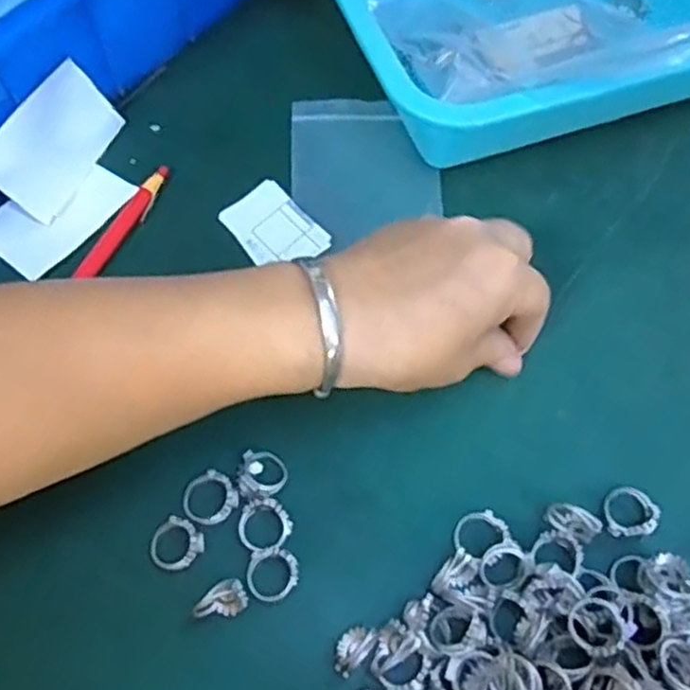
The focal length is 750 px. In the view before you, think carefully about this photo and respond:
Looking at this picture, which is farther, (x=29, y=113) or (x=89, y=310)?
(x=29, y=113)

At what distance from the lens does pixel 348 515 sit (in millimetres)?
330

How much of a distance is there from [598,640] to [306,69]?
1.087 feet

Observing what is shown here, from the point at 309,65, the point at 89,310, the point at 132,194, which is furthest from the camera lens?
the point at 309,65

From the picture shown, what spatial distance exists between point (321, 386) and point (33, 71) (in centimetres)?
22.0

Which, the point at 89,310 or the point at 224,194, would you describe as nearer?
the point at 89,310

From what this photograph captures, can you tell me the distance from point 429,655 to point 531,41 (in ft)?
1.14

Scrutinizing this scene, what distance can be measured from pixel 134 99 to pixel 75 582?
0.858ft

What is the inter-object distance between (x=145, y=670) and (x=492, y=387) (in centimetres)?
19.5

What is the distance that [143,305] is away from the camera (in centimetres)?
27.1

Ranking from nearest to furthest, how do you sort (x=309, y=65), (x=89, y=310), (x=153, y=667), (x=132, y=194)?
1. (x=89, y=310)
2. (x=153, y=667)
3. (x=132, y=194)
4. (x=309, y=65)

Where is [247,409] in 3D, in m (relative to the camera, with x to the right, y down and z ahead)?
(-0.044, 0.029, 0.337)

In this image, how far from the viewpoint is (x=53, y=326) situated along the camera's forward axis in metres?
0.26

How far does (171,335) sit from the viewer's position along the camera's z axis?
0.27 m

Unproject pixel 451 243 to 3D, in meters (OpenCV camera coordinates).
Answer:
(0.041, -0.039, 0.291)

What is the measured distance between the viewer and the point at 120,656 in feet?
1.00

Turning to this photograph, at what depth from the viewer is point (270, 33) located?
44.5 centimetres

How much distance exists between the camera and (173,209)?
1.295ft

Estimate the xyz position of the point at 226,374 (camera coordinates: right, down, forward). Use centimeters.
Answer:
(-4.3, 1.1, 27.0)

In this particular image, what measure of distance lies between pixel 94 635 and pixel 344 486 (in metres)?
0.12

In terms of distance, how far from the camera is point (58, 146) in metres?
0.39

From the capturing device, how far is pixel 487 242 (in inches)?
11.57
